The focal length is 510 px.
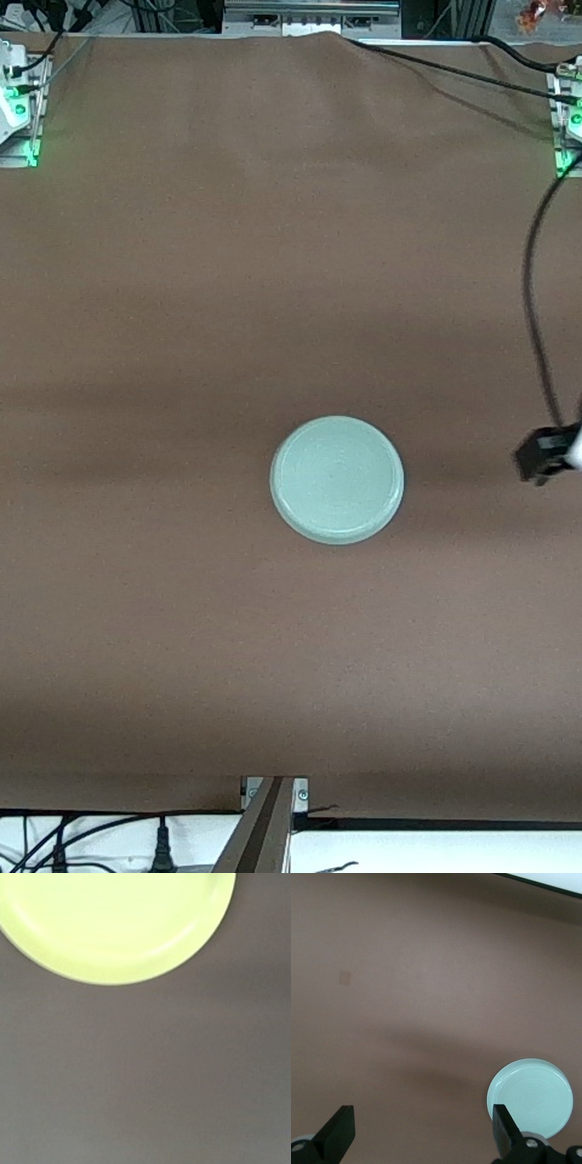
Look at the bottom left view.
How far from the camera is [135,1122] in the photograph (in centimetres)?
49.0

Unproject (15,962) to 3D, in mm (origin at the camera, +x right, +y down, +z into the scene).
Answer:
(-104, -45, 415)

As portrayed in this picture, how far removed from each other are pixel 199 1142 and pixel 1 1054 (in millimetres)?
205

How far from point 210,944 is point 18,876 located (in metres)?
0.156

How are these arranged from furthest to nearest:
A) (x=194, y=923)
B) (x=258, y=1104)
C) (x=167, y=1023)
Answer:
(x=258, y=1104) > (x=167, y=1023) > (x=194, y=923)

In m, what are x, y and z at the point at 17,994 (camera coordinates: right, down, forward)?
(-0.105, -0.021, 0.428)

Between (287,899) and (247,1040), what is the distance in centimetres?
12.9

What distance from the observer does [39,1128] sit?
0.494 metres

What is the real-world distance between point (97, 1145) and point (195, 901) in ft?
0.846

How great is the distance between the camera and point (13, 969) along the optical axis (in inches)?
16.45

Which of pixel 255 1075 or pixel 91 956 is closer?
pixel 91 956

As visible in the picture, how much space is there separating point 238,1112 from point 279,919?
19.1 cm

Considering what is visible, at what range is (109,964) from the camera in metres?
0.406

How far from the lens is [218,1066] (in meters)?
0.460

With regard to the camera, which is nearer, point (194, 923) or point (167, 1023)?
point (194, 923)

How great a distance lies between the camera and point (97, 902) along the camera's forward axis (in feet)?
1.261

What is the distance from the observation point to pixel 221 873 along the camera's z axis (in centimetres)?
36.7

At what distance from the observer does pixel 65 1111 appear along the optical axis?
1.590 feet

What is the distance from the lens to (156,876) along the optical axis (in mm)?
374

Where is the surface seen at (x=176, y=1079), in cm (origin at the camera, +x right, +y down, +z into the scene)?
(2.9, 5.5, 46.7)

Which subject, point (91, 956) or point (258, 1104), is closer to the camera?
point (91, 956)

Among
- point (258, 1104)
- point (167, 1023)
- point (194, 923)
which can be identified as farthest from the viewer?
point (258, 1104)

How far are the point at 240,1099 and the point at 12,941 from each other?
0.813 ft
